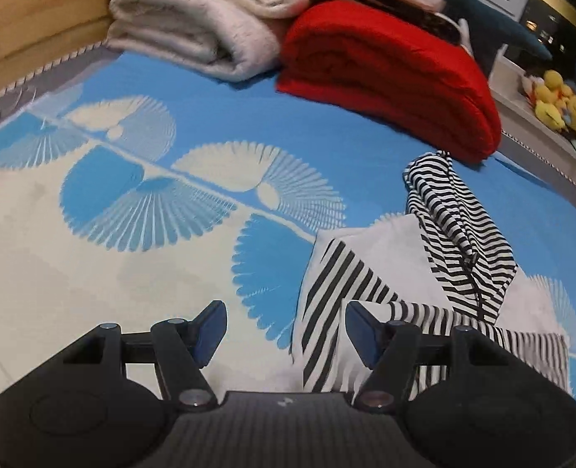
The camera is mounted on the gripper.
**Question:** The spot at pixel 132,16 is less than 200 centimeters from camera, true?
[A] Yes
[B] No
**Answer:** [A] Yes

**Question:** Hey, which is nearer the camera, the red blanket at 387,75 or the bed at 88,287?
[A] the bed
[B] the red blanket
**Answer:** [A] the bed

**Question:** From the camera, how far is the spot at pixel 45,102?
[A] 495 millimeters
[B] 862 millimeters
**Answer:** [A] 495 millimeters

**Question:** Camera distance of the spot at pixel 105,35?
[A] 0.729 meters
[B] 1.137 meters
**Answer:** [A] 0.729 meters

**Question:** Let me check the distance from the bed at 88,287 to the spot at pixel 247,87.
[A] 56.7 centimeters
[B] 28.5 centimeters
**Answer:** [A] 56.7 centimeters

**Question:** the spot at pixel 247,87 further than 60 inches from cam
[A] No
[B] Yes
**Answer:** [A] No

